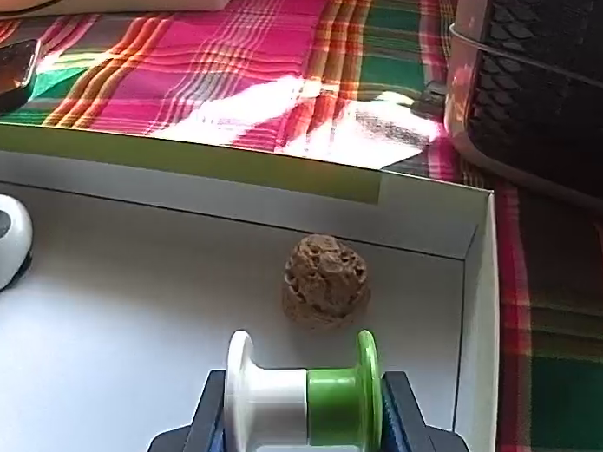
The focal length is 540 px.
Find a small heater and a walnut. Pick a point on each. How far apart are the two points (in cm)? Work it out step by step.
Small heater: at (601, 13), depth ≈ 14.9 cm
Walnut: at (327, 276), depth ≈ 15.1 cm
Difference across the image ≈ 13.1 cm
Depth difference = 15.1 - 14.9 = 0.2 cm
Straight-line distance = √(difference across the image² + depth difference²) = √(13.1² + 0.2²) = 13.1 cm
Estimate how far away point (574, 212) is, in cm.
21.0
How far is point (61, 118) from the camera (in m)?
0.252
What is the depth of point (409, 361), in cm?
16.3
